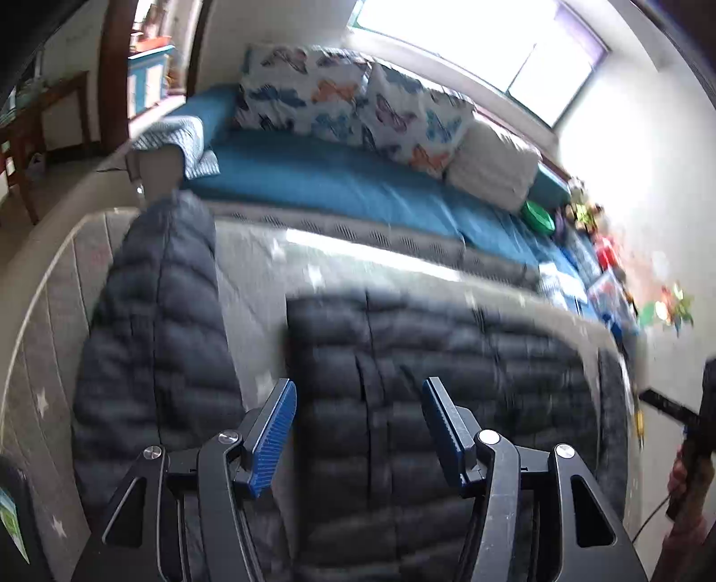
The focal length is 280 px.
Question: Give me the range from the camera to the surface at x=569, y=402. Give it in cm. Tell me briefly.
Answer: Measured from the camera, the surface at x=569, y=402 is 30.6 centimeters away.

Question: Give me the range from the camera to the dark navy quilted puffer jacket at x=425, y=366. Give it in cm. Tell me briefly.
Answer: Measured from the camera, the dark navy quilted puffer jacket at x=425, y=366 is 26.4 centimeters away.

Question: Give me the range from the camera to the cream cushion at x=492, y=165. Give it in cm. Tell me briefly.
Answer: Measured from the camera, the cream cushion at x=492, y=165 is 143.3 centimeters away.

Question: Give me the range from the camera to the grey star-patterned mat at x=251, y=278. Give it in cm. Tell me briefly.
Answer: Measured from the camera, the grey star-patterned mat at x=251, y=278 is 29.8 centimeters away.

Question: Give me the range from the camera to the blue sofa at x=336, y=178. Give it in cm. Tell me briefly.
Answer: Measured from the camera, the blue sofa at x=336, y=178 is 112.4 centimeters away.

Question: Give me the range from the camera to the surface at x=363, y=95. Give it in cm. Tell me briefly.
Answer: Measured from the camera, the surface at x=363, y=95 is 115.1 centimeters away.

